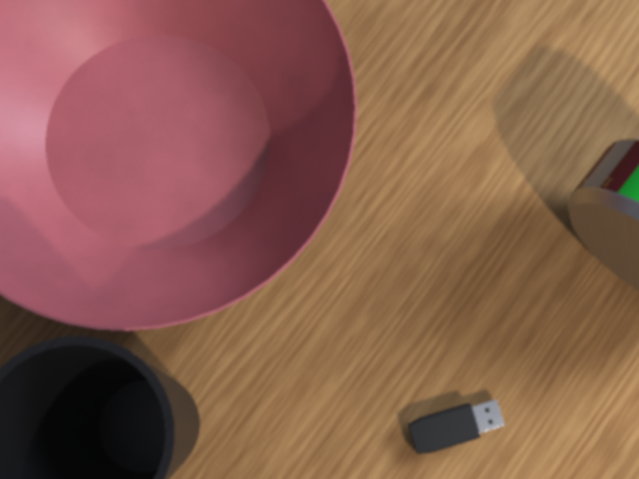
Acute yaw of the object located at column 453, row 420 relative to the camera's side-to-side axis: 16°
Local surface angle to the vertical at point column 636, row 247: 0°
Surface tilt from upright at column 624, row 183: 43°
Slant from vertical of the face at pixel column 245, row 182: 90°
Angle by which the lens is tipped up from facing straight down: 10°
